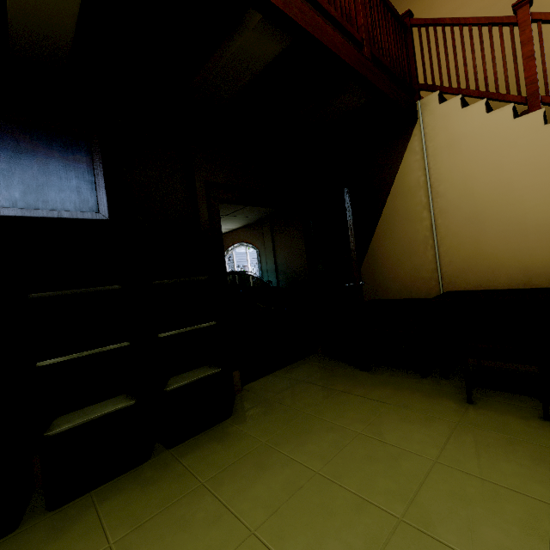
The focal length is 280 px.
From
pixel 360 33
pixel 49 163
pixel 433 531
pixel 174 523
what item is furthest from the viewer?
pixel 360 33

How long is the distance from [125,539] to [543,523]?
1.95 m

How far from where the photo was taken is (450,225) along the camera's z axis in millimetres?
3033

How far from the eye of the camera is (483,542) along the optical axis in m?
1.16

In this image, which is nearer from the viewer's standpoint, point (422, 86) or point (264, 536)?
point (264, 536)

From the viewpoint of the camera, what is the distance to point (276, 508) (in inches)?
57.1

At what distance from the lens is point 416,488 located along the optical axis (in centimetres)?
147

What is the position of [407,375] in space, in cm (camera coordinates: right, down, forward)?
(140, 106, 291)

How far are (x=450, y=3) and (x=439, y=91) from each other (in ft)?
7.93

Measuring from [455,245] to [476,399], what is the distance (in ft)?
5.16

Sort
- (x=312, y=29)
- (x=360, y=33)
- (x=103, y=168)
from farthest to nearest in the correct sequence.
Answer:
1. (x=360, y=33)
2. (x=103, y=168)
3. (x=312, y=29)

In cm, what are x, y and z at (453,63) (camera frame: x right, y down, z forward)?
(267, -317, 411)

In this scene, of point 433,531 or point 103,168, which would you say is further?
point 103,168

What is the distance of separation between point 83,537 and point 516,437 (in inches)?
101

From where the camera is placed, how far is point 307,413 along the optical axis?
237cm

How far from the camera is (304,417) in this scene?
91.3 inches

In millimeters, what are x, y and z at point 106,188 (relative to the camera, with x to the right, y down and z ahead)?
(-1391, -712, 2266)

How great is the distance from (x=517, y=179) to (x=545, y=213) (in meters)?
0.40

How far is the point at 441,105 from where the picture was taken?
118 inches

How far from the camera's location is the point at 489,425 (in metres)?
1.91

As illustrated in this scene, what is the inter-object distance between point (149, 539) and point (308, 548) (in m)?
0.79

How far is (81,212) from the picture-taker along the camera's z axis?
6.80ft

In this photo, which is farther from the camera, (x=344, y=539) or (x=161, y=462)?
(x=161, y=462)
